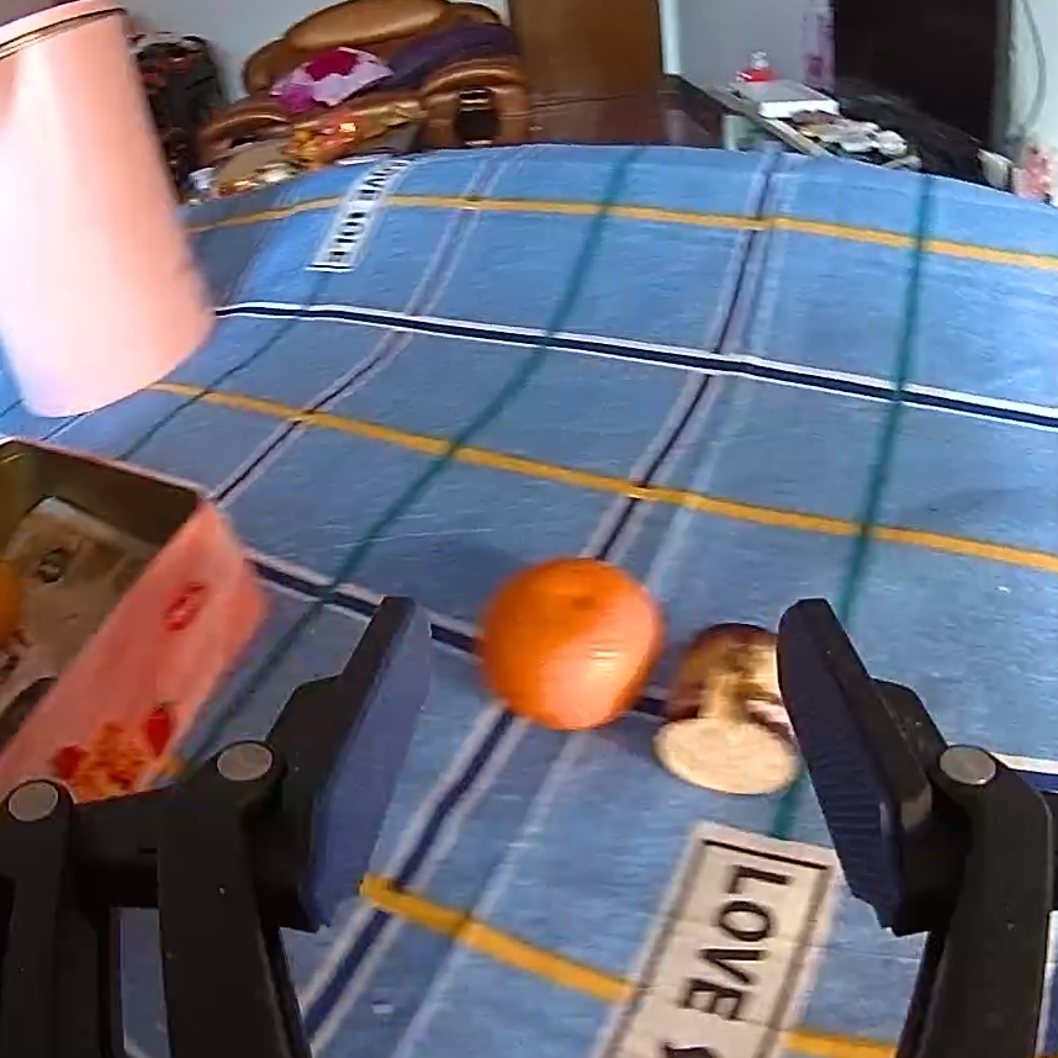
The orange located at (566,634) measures 4.4 centimetres across.
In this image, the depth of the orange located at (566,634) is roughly 17.9 centimetres.
